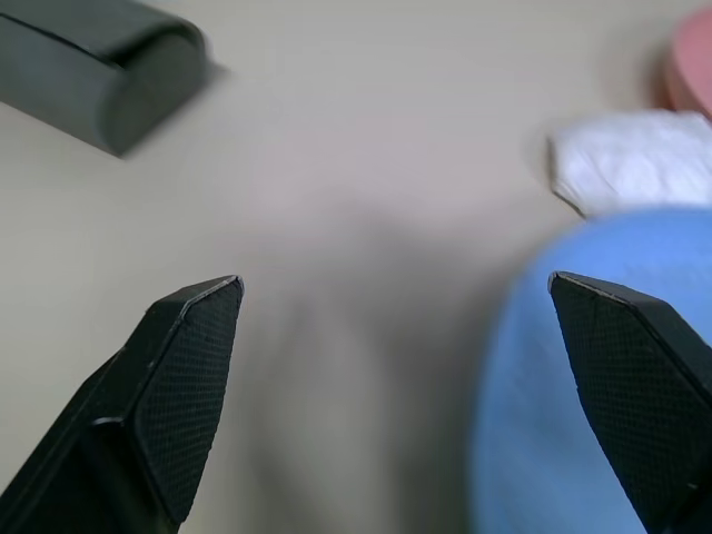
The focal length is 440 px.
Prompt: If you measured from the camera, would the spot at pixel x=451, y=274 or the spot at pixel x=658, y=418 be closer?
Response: Of the spot at pixel x=451, y=274 and the spot at pixel x=658, y=418, the shallower in depth is the spot at pixel x=658, y=418.

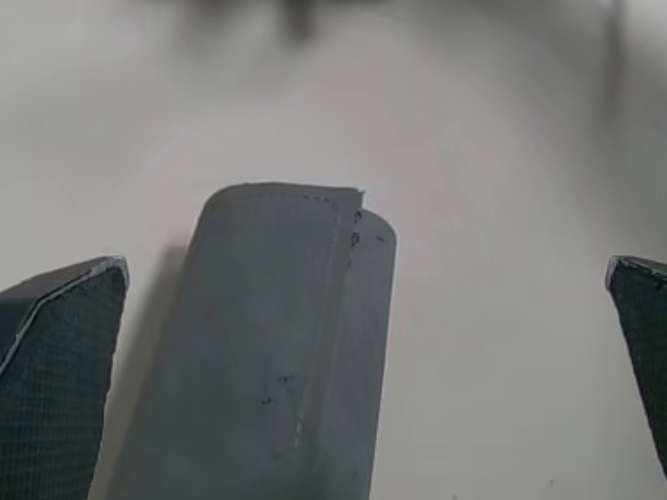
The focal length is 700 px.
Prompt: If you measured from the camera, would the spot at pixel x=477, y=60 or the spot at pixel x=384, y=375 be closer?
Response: Of the spot at pixel x=477, y=60 and the spot at pixel x=384, y=375, the shallower in depth is the spot at pixel x=384, y=375.

